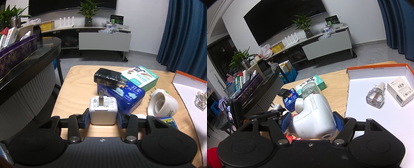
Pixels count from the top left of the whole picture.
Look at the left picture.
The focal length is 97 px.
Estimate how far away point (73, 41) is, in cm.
113.2
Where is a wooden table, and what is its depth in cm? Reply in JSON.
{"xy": [77, 90], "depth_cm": 22.7}
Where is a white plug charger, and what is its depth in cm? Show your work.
Pixel: (103, 110)
Endpoints: (89, 108), (117, 109)
Apparent size = sqrt((117 - 89)^2 + (109 - 108)^2) = 28 px
Real size: about 3.6 cm
Distance = focal length * real size / apparent size = 97 * 3.6 / 28 = 12.5 cm
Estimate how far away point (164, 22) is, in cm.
119.0
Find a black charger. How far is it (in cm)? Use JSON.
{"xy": [108, 78], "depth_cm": 17.7}
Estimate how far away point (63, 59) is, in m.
1.252
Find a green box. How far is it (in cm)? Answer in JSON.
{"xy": [141, 78], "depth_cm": 22.9}
